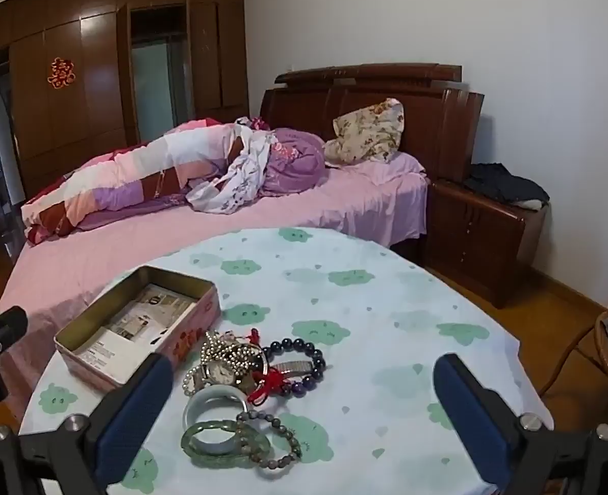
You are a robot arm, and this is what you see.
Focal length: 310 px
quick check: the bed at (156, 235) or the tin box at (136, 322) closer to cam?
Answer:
tin box
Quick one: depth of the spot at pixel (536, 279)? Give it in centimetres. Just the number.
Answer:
135.6
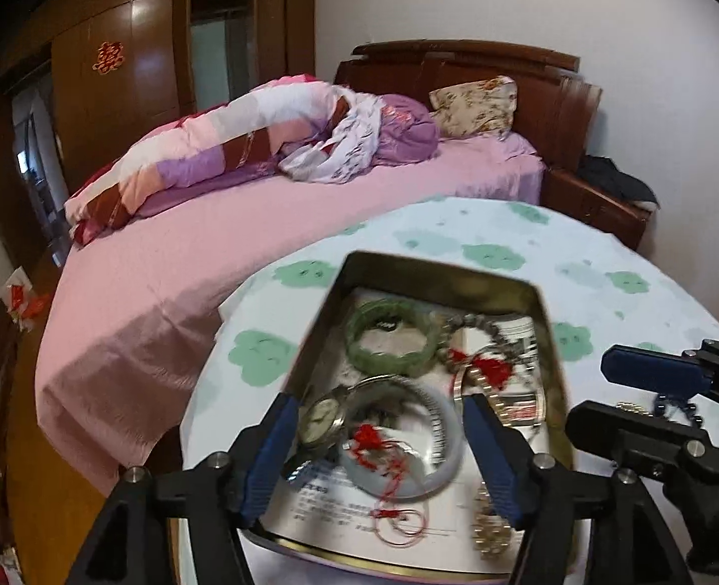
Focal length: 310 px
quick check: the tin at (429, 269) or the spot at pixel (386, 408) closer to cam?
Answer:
spot at pixel (386, 408)
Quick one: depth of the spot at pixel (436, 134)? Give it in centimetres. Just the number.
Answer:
105.4
